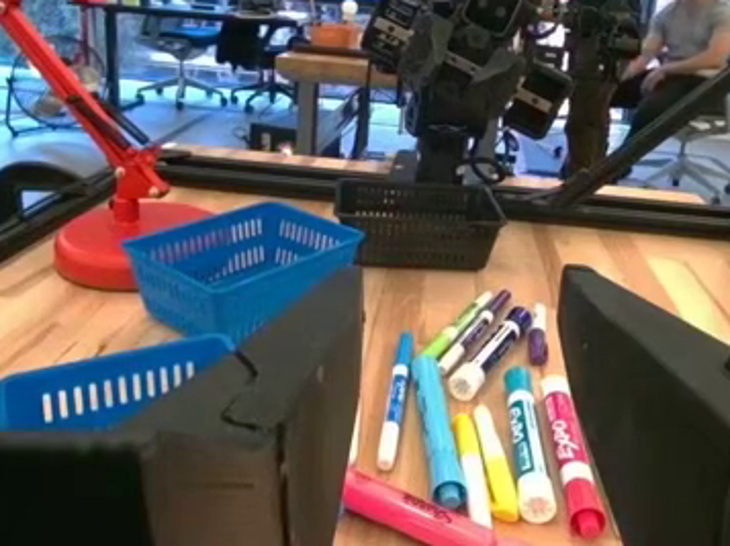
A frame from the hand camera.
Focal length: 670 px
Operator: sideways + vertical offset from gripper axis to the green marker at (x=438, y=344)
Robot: 12 mm right and 212 mm down
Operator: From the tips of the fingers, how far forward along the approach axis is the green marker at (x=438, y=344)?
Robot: 307 mm
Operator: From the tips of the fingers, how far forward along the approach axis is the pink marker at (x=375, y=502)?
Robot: 148 mm
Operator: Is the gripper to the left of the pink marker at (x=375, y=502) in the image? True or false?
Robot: False
